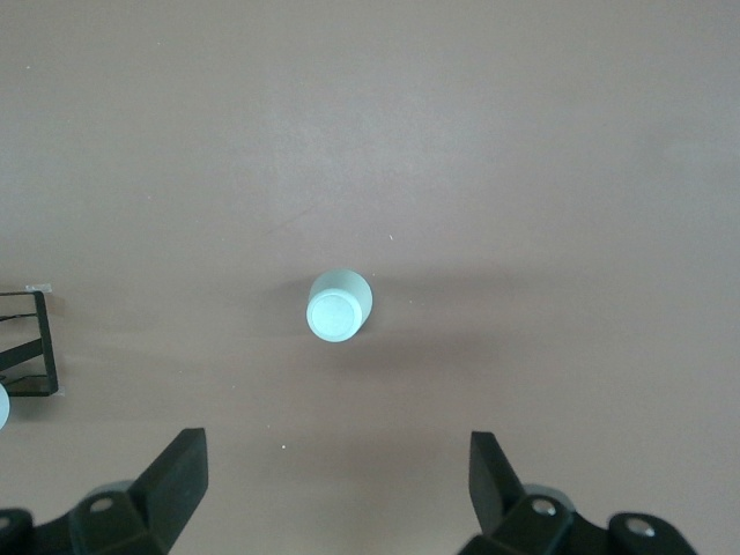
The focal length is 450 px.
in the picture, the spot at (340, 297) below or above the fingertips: above
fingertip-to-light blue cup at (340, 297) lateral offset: 19 mm to the left
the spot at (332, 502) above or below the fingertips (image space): below
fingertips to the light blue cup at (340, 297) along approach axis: 287 mm
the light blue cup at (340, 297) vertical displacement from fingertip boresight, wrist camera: 8 mm up
